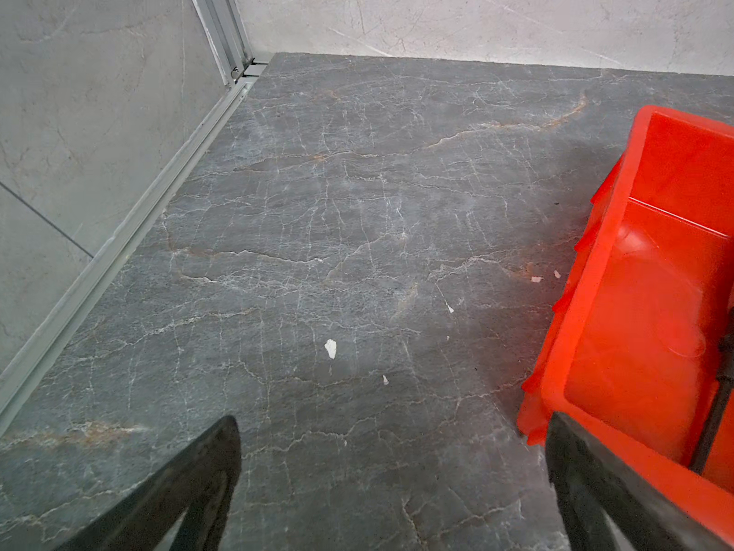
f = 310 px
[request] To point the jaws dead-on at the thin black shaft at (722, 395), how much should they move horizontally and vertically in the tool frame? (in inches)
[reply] 6.3 to the right / 1.2 down
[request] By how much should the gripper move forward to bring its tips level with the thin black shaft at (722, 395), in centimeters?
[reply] 4.3
